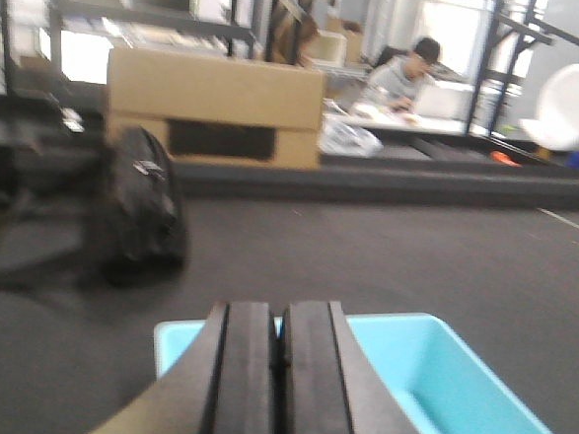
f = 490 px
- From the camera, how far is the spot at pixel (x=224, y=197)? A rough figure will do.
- roughly 1095 millimetres
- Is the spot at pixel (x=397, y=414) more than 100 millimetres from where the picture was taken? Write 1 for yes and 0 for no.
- 0
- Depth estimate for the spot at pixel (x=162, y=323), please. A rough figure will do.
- roughly 650 millimetres
